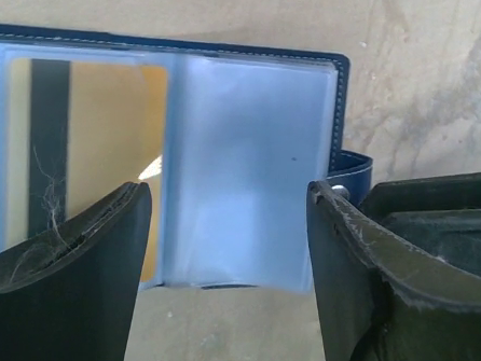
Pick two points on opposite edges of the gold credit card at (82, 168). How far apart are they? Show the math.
True size ≈ 5.3 cm
Endpoints: (8, 165), (160, 173)
Size in the image = √((160 - 8)² + (173 - 165)²) = 152 px
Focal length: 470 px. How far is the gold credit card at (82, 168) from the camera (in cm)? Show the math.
Depth = focal length × true size / size in the image = 470 × 5.3 / 152 = 16.4 cm
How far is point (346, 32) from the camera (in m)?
0.24
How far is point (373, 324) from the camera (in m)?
0.07
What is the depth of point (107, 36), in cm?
17.3
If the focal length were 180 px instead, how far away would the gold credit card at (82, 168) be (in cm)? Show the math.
Depth = focal length × true size / size in the image = 180 × 5.3 / 152 = 6.3 cm
